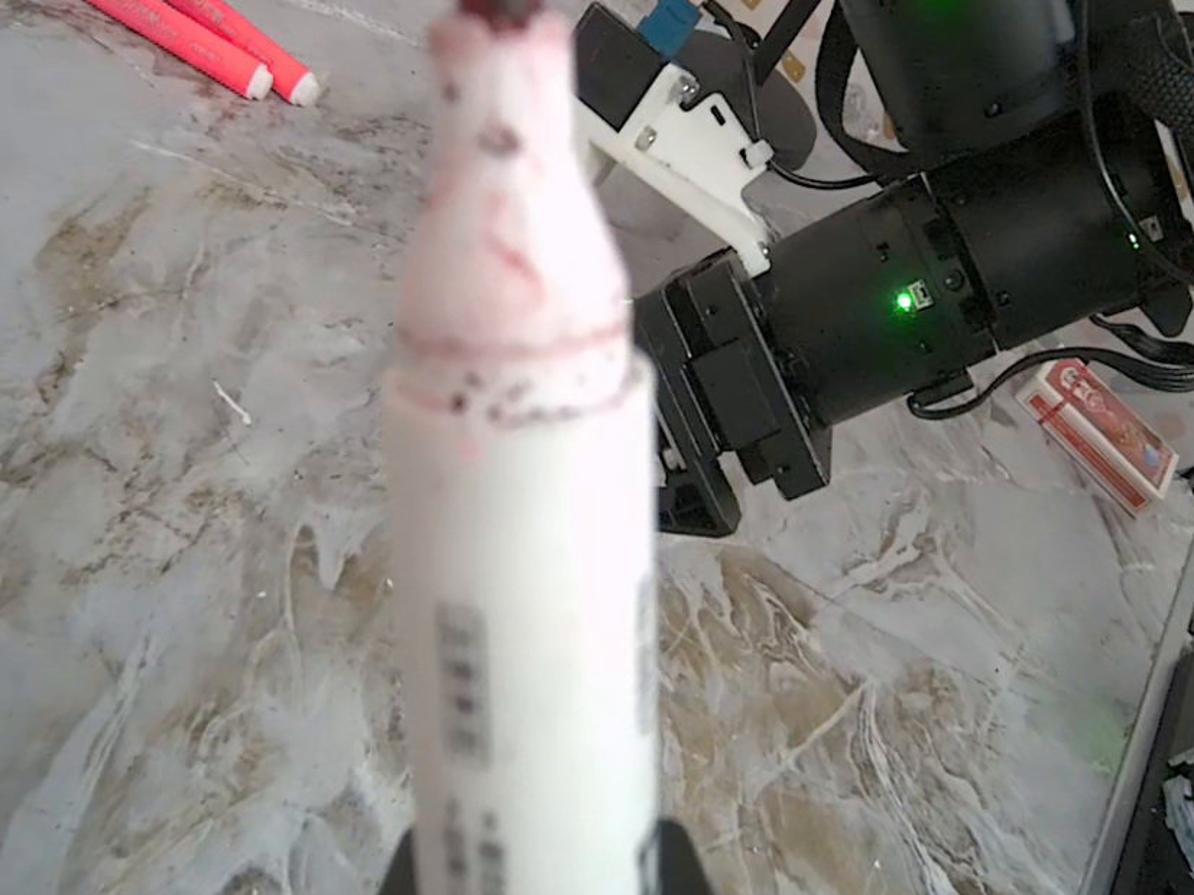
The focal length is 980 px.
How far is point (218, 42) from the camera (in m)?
0.412
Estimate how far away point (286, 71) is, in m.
0.424
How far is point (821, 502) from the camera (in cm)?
43.2
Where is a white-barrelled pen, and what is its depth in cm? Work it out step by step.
Location: (554, 726)
Edges: (391, 504), (653, 492)
Size in the image = √((653 - 391)² + (504 - 492)²) = 262 px
Physical size ≈ 1.4 cm
Depth = focal length · physical size / size in the image = 980 · 1.4 / 262 = 5.2 cm
